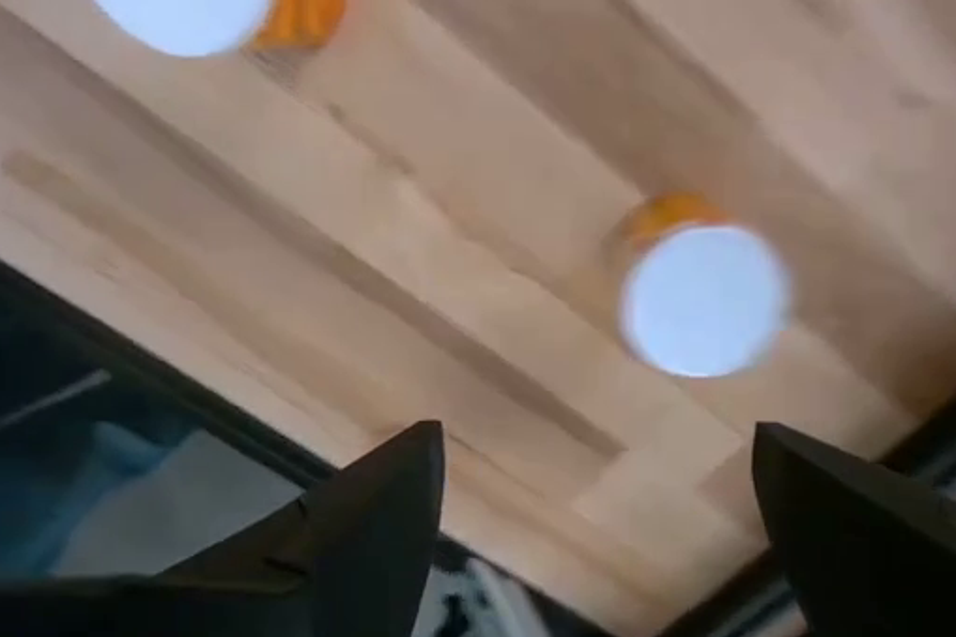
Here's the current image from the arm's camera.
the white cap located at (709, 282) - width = 4.7 cm
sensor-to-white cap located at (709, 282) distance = 17.0 cm
